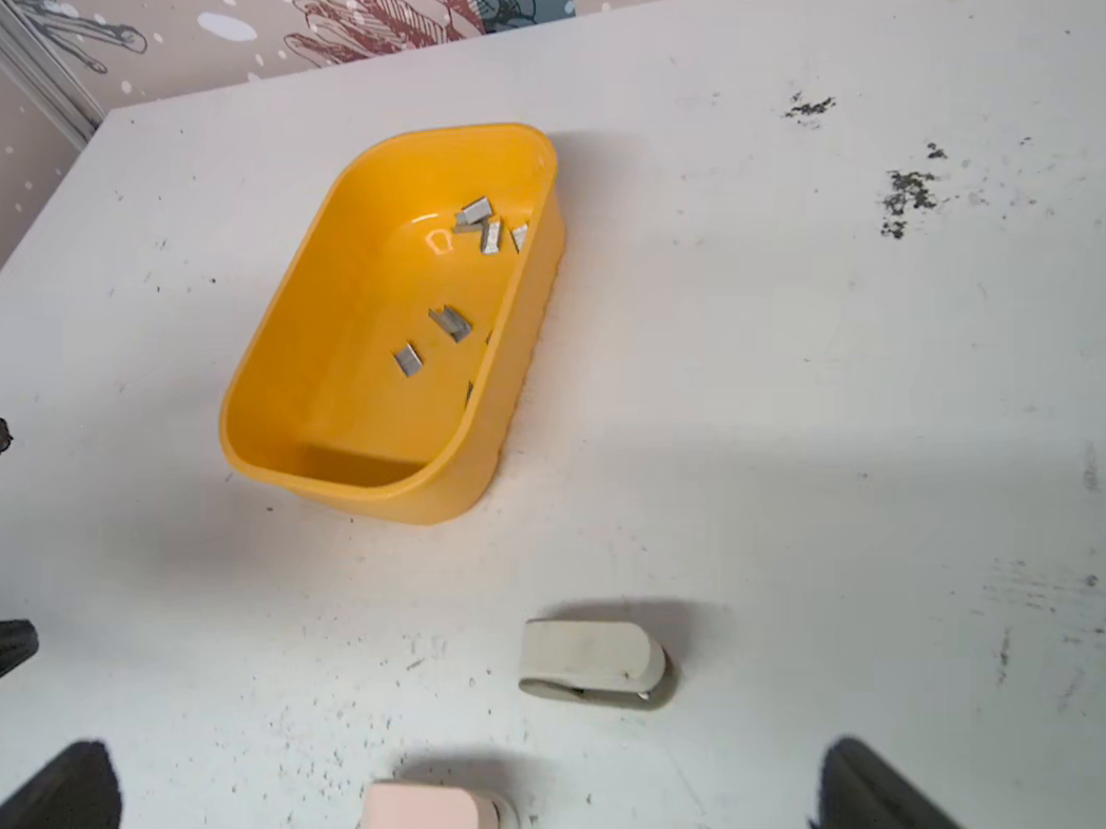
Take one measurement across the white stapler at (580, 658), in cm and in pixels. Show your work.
Real size ~ 6.3 cm
Edges: (523, 651), (675, 671)
Apparent size = sqrt((675 - 523)**2 + (671 - 651)**2) = 153 px
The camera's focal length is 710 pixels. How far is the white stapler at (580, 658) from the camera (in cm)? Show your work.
Distance = focal length * real size / apparent size = 710 * 6.3 / 153 = 29.2 cm
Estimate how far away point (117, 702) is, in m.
0.41
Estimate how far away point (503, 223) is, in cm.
49.2
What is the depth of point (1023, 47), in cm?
41.2
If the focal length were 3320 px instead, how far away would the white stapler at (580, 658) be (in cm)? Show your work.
Distance = focal length * real size / apparent size = 3320 * 6.3 / 153 = 136.7 cm
